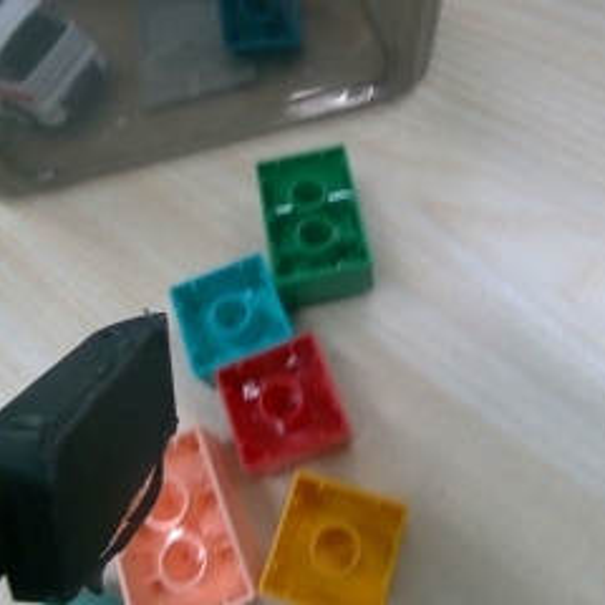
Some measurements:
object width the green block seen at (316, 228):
3.1 cm
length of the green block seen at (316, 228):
5.2 cm
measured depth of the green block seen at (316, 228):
18.1 cm
